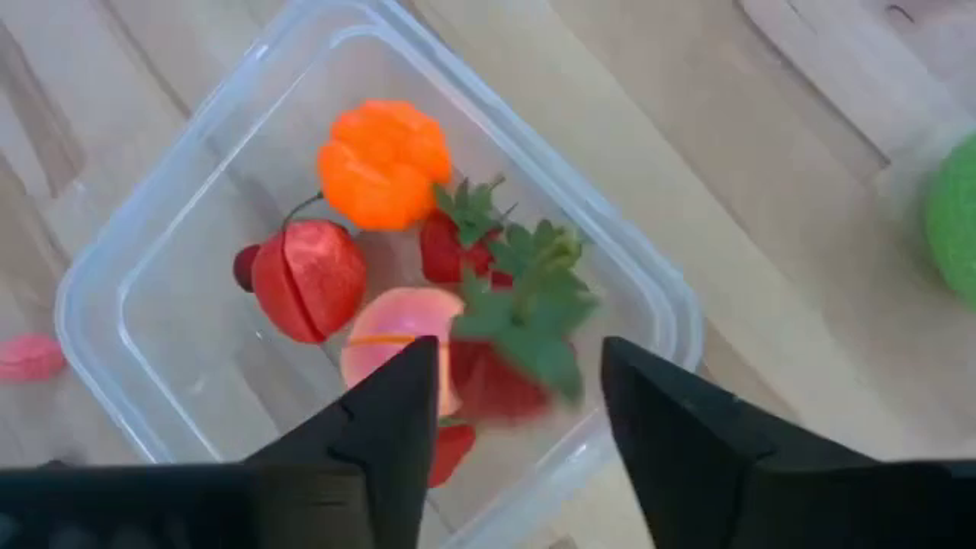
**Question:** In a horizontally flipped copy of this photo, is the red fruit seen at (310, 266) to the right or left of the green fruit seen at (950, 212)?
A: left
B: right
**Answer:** B

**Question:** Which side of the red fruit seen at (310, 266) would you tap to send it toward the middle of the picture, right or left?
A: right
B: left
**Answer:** B

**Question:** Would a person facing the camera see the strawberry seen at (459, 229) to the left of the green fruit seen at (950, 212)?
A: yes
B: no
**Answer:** B

